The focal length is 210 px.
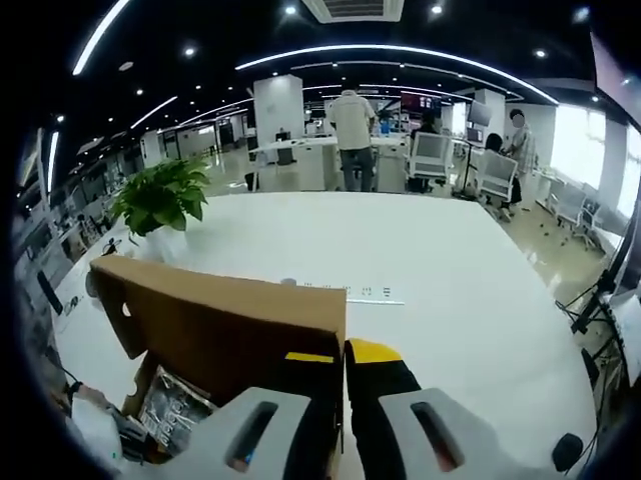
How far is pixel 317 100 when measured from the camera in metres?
4.75

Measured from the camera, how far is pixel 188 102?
11.414ft

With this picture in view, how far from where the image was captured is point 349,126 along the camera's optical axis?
2143mm

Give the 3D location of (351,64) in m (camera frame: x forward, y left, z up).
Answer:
(3.507, -0.321, 4.142)

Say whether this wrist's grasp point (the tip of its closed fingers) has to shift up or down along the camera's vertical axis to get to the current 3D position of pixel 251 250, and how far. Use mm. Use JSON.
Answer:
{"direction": "up", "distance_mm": 39}

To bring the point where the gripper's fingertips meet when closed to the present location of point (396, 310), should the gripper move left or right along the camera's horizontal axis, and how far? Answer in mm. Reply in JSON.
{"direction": "right", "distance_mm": 100}

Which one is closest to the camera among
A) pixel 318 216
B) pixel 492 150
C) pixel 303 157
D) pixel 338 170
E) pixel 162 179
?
pixel 162 179

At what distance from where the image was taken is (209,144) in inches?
186.08

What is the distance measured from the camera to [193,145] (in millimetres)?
4600

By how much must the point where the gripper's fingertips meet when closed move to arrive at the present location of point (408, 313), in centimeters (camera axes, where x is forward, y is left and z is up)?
(23.8, -12.2, -7.4)

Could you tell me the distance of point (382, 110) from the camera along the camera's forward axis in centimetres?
462.3

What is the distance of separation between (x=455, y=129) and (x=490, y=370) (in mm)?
6485

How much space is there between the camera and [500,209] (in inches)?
92.24

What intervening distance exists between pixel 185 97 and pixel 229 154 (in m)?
2.14

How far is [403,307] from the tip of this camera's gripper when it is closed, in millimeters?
284

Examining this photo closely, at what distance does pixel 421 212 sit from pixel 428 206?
78 millimetres

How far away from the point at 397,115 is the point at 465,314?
5.57 meters

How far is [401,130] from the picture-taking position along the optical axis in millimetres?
4526

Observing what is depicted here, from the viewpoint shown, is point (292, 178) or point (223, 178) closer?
point (292, 178)

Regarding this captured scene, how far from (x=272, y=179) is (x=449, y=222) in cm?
372.9

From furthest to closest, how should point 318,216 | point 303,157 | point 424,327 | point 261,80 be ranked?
1. point 261,80
2. point 303,157
3. point 318,216
4. point 424,327

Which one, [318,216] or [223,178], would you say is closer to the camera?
[318,216]

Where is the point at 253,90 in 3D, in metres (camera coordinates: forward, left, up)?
(3.851, 2.044, 3.798)

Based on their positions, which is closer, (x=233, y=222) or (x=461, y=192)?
(x=233, y=222)

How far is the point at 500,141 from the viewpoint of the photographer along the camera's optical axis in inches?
73.47

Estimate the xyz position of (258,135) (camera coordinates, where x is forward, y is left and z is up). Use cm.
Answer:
(441.6, 191.5, 268.1)

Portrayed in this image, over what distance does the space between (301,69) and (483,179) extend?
14.612ft
